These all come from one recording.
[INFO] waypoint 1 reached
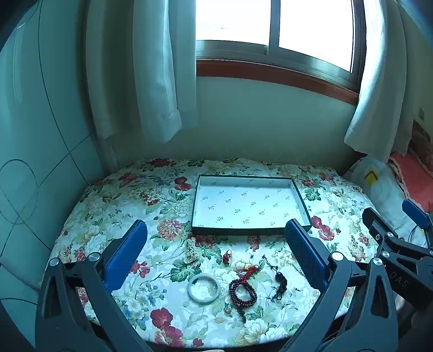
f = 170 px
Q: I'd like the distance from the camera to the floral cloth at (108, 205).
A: 0.47 m
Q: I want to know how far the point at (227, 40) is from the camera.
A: 0.58 m
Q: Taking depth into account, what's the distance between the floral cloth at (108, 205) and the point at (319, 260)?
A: 0.58 m
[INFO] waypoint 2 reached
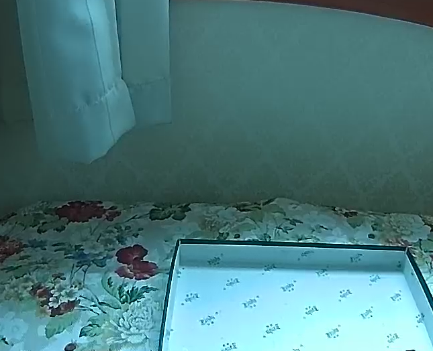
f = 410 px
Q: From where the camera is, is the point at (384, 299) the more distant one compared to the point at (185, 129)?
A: no
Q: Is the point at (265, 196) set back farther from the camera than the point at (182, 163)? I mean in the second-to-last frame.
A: no
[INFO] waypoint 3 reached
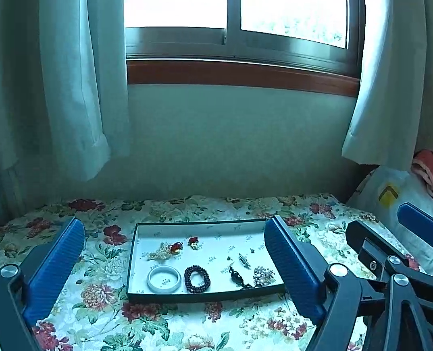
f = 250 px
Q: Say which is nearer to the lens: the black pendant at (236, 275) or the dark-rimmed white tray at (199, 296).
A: the dark-rimmed white tray
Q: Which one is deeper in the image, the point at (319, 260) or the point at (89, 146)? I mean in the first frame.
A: the point at (89, 146)
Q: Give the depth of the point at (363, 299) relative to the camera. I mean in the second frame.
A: 0.50 m
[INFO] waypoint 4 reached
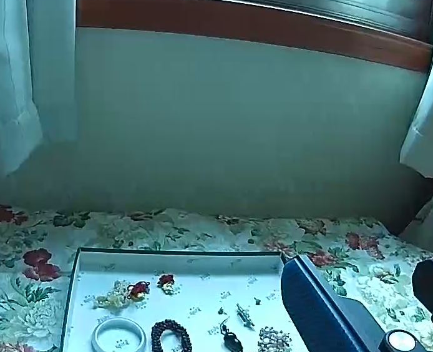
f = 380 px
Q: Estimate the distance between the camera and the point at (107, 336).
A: 0.46 m
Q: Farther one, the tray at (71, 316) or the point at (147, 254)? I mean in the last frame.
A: the point at (147, 254)
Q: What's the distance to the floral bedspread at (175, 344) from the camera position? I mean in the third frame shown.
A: 0.35 m
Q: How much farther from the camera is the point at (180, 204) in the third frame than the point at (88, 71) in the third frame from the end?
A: 0.24 m
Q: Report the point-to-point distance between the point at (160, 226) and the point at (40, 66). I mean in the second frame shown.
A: 0.32 m
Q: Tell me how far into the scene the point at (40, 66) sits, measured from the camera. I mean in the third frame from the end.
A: 0.46 m
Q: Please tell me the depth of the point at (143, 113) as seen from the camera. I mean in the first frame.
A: 0.45 m
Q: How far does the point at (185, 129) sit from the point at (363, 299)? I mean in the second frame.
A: 0.41 m
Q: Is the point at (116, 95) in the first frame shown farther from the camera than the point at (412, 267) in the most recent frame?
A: no
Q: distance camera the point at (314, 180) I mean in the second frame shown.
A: 0.77 m
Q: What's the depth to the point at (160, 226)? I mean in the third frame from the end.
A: 0.67 m
